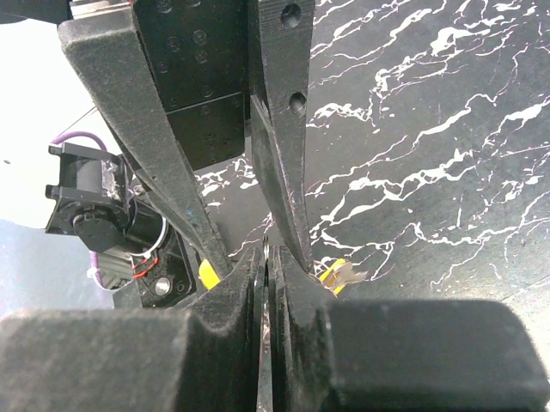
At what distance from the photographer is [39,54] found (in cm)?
51.3

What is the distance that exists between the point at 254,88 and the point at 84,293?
42.4 centimetres

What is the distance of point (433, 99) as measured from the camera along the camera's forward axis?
349 millimetres

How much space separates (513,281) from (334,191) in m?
0.173

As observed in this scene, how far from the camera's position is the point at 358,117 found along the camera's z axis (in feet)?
1.236

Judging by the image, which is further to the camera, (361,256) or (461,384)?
(361,256)

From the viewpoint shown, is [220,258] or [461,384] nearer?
[461,384]

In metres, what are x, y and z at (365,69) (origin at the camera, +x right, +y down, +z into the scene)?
(0.106, -0.166, 0.397)

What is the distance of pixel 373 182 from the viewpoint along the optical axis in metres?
0.341

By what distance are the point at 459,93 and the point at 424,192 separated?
0.114 m

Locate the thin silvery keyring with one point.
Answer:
(266, 254)

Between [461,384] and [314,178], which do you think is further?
[314,178]

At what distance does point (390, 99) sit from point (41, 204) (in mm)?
356

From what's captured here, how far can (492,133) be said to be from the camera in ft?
1.027

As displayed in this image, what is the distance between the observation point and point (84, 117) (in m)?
0.604

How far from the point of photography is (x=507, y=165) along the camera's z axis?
29.8 cm

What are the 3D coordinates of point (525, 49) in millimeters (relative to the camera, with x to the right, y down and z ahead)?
(247, -158, 330)

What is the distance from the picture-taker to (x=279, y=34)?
116 mm
